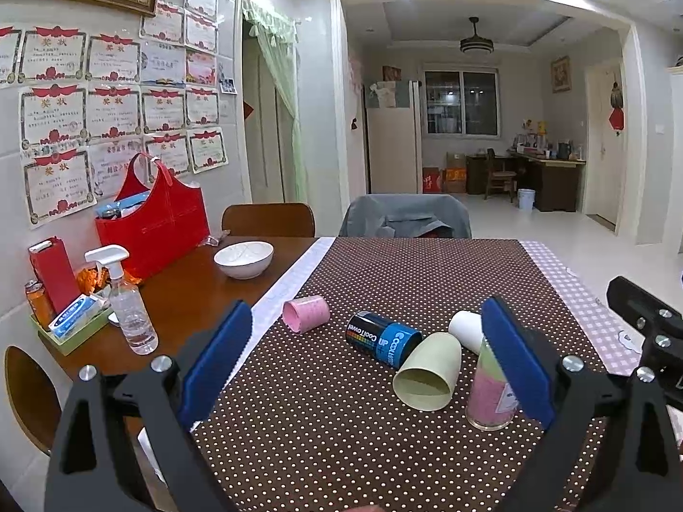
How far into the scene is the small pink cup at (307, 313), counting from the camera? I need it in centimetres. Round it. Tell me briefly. The small pink cup at (307, 313) sits 45 centimetres from the camera.
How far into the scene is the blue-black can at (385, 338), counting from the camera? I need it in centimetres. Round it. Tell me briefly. The blue-black can at (385, 338) sits 38 centimetres from the camera.
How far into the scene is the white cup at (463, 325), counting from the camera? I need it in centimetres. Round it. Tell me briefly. The white cup at (463, 325) sits 41 centimetres from the camera.
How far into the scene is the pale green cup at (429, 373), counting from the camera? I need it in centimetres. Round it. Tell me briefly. The pale green cup at (429, 373) sits 33 centimetres from the camera.
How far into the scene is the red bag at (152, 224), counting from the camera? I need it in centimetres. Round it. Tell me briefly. The red bag at (152, 224) sits 70 centimetres from the camera.
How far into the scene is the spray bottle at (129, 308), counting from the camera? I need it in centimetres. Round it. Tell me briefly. The spray bottle at (129, 308) sits 37 centimetres from the camera.
